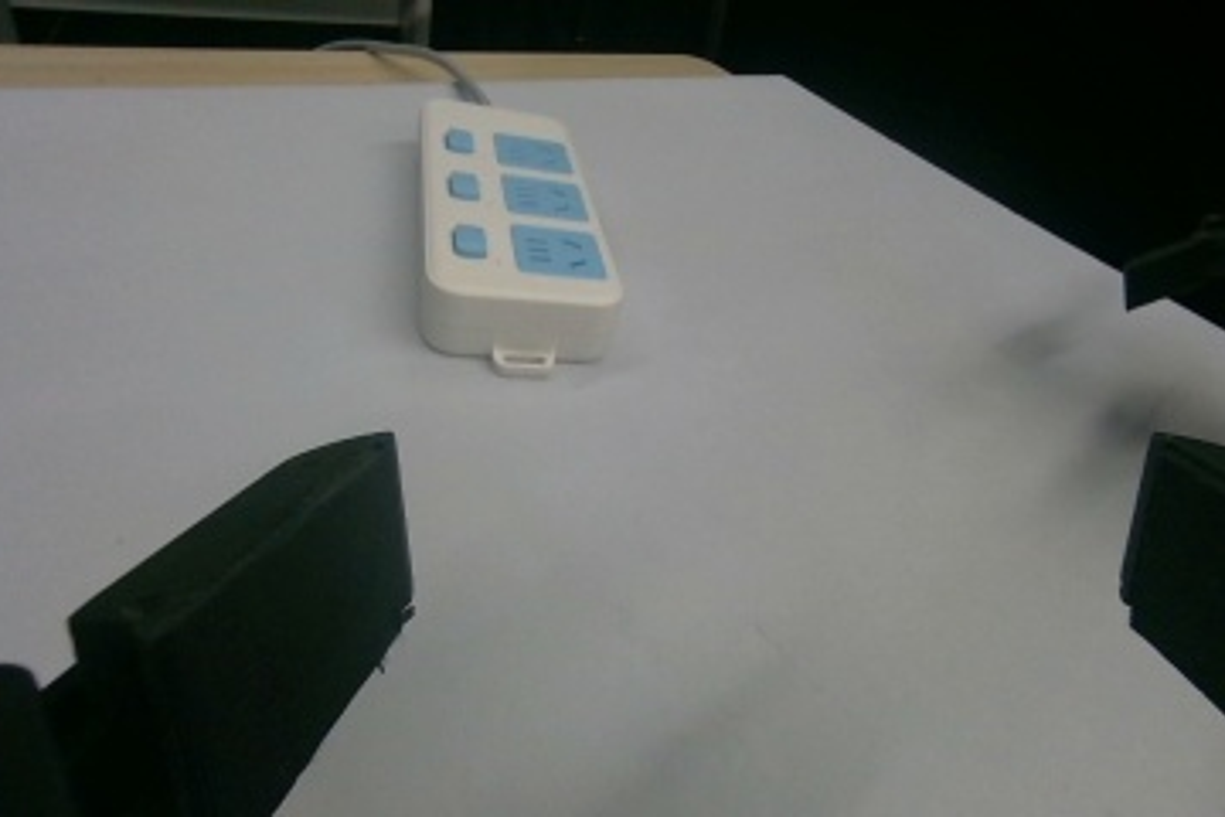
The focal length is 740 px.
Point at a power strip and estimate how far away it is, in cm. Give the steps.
Location: (518, 270)
Edge pixels: (424, 237), (605, 240)
Size in pixels = sqrt((605 - 424)^2 + (240 - 237)^2) = 181 px
True size: about 7.0 cm
Distance from the camera = focal length * true size / size in pixels = 740 * 7.0 / 181 = 28.6 cm
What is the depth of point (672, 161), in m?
0.453
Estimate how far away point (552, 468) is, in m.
0.242
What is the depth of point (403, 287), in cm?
28.7
